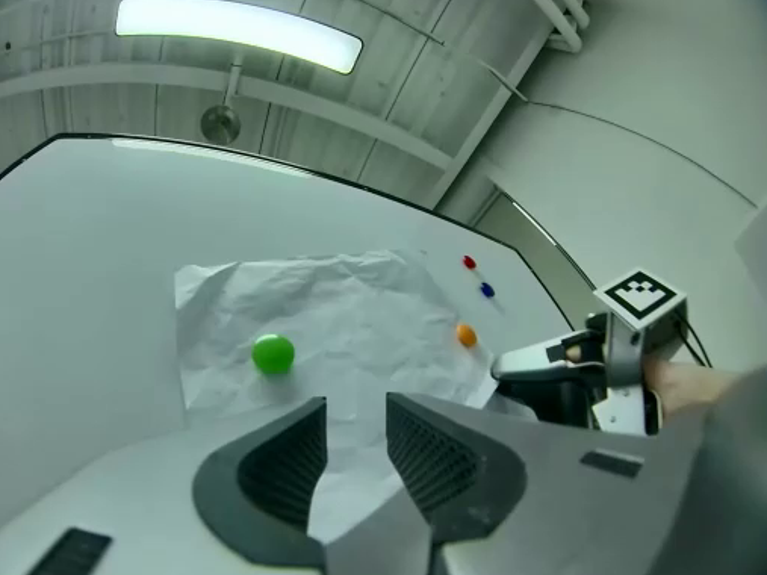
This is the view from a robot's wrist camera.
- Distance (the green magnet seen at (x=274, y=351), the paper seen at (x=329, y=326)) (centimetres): 6.2
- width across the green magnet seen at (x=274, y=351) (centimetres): 2.8
